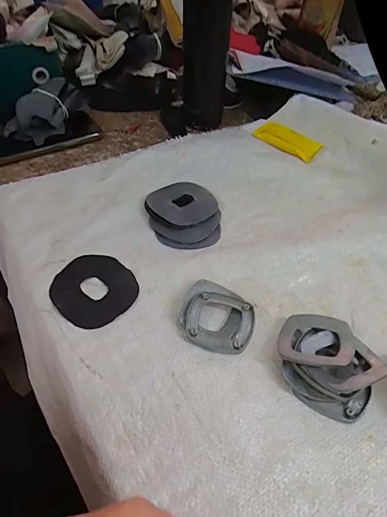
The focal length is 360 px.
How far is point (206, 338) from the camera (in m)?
0.332
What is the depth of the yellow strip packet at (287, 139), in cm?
54.4
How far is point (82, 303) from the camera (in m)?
0.351
